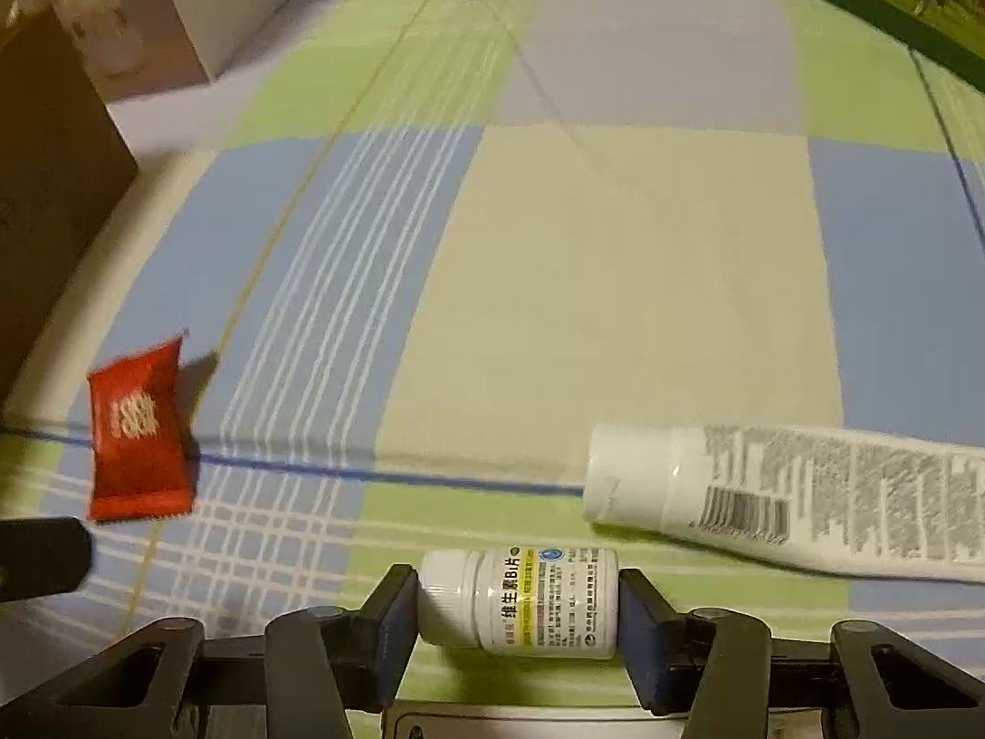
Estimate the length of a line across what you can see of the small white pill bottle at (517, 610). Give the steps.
Real span ≈ 2.2 cm
Opposite edges: (517, 653), (518, 546)
Apparent span = √((518 - 517)² + (653 - 546)²) = 107 px
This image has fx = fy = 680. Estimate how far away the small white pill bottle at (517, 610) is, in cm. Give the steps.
Distance = focal length · real span / apparent span = 680 · 2.2 / 107 = 14.0 cm
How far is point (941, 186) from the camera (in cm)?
23.8
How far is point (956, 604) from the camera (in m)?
0.16
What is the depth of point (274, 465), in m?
0.21
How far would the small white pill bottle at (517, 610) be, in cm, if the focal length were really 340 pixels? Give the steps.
Distance = focal length · real span / apparent span = 340 · 2.2 / 107 = 7.0 cm
